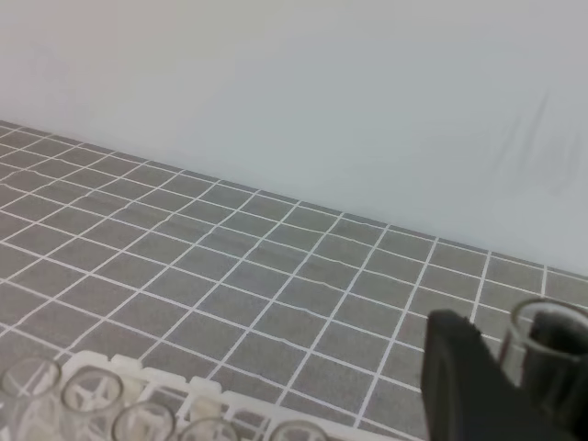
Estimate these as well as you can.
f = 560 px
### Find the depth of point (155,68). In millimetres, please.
Point (155,68) lies at roughly 581 millimetres from the camera.

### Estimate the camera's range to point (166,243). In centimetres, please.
The estimated depth of point (166,243) from the camera is 49.8 centimetres.

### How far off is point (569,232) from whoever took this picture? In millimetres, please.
Along the camera's viewing axis, point (569,232) is 496 millimetres out.

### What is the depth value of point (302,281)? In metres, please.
Relative to the camera, point (302,281) sits at a depth of 0.465 metres.

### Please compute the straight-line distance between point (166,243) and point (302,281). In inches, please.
Straight-line distance, point (166,243) to point (302,281): 5.1 inches.

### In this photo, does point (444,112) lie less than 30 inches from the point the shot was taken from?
yes

